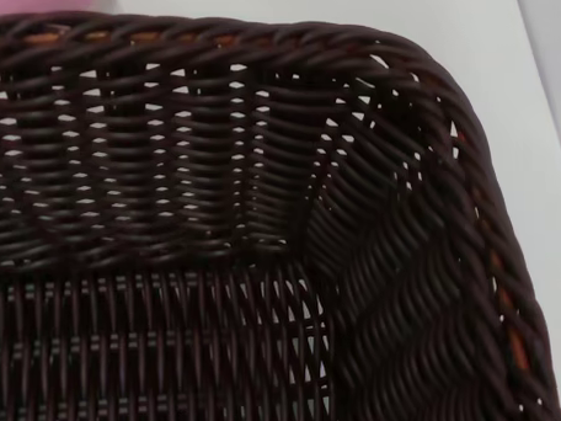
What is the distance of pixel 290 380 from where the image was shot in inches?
11.82

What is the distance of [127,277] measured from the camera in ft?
1.00

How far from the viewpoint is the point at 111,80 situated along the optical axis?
22.3 centimetres

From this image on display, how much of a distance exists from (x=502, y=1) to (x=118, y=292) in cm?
27.5

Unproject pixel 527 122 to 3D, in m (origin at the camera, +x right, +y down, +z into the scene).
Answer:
(0.130, -0.046, 0.387)

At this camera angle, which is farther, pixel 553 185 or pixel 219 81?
pixel 553 185

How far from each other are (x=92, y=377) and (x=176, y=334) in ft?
0.11

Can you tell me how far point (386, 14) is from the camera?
0.40m

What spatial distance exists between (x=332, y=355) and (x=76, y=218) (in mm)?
114

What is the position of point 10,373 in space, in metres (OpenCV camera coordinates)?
(-0.099, 0.060, 0.283)

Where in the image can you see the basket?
[282,33]

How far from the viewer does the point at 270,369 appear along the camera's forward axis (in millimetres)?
300

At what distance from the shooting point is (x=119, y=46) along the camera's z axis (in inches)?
8.47

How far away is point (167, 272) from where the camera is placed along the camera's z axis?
1.012ft

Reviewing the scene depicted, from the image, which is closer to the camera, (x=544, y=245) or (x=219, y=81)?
(x=219, y=81)

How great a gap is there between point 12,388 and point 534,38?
31.6 centimetres

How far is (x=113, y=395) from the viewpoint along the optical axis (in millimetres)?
283
